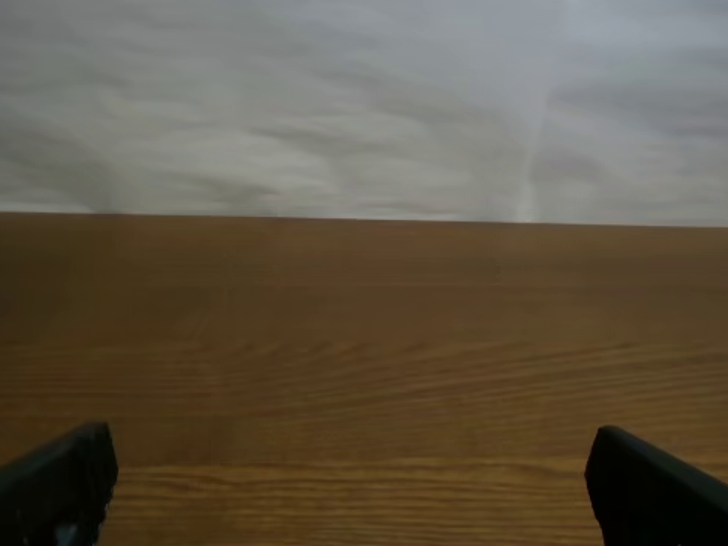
- depth at the spot at pixel [690, 58]: 23.0 inches
- spatial distance the spot at pixel [260, 317] to the spot at pixel [680, 69]: 22.2 inches
- the spot at pixel [50, 278] to the spot at pixel [690, 58] straight line: 29.6 inches
- estimated depth of the spot at pixel [680, 69]: 23.2 inches
- the spot at pixel [337, 228] depth: 24.5 inches
- depth reading for the spot at pixel [260, 317]: 17.5 inches
